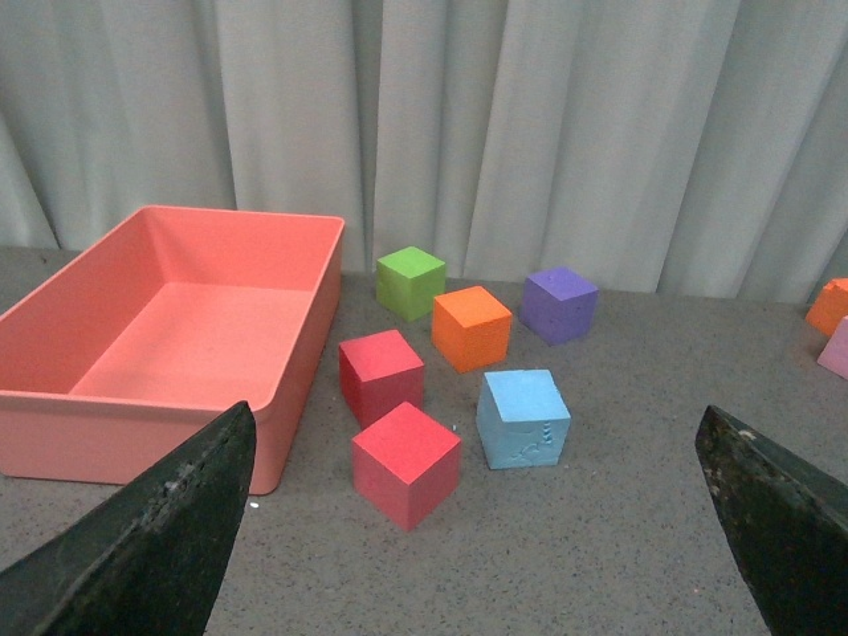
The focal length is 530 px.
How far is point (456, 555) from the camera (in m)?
0.380
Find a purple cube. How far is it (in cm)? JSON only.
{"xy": [558, 304], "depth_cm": 58.0}
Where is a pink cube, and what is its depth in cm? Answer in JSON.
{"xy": [407, 456], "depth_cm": 38.2}
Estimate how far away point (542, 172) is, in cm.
64.1
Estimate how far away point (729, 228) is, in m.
0.672
